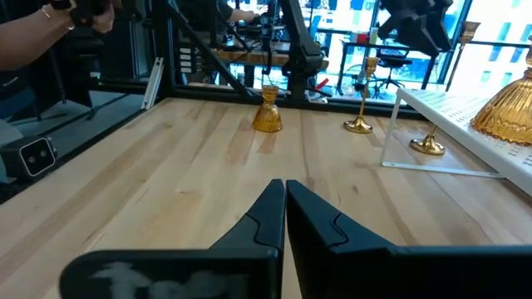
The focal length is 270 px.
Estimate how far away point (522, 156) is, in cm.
21.8
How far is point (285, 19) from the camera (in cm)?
69.3
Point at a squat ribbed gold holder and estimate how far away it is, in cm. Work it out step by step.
Pixel: (267, 121)
Opposite edges: (267, 85), (267, 132)
Apparent span = 132 - 85 = 47 px
Physical span ≈ 9.9 cm
Distance = focal length * physical span / apparent span = 270 * 9.9 / 47 = 56.9 cm
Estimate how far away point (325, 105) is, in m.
0.733
